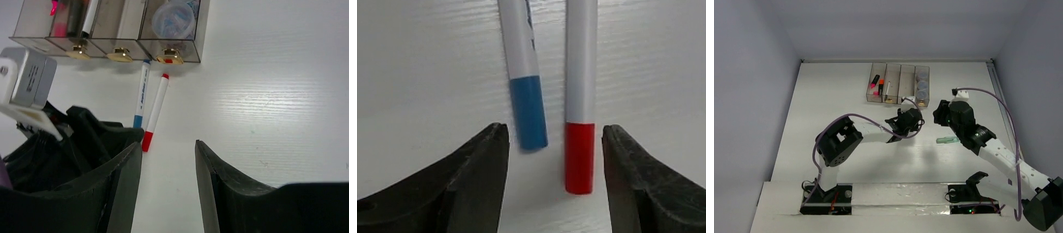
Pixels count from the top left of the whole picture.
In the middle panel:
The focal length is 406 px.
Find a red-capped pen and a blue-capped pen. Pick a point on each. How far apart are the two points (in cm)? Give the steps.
Red-capped pen: pixel (581, 39), depth ≈ 18.0 cm
Blue-capped pen: pixel (515, 9), depth ≈ 17.3 cm
Offset across the image ≈ 3.1 cm
Depth offset = 18.0 − 17.3 = 0.7 cm
Distance = √(offset across the image² + depth offset²) = √(3.1² + 0.7²) = 3.2 cm
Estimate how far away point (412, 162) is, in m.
0.165
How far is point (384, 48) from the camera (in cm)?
16.4
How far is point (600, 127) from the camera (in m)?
0.183
